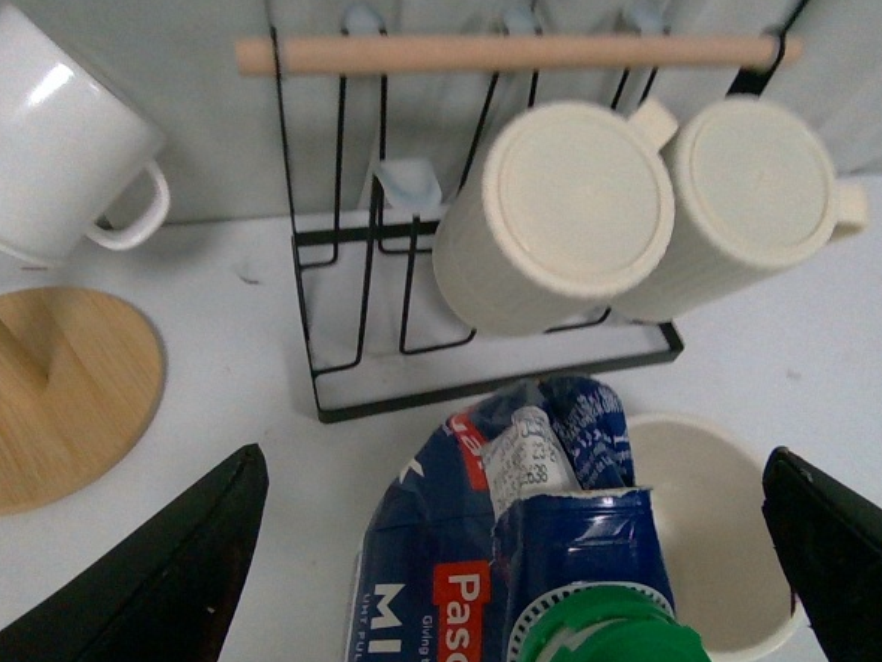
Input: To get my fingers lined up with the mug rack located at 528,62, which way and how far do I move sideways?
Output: That's 2.3 cm to the right.
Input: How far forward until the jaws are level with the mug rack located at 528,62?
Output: Estimated 18.3 cm.
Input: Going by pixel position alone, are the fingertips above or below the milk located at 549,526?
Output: The fingertips appear above the milk located at 549,526 in the frame.
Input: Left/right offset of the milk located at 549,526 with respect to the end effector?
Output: Around 0.7 cm to the right.
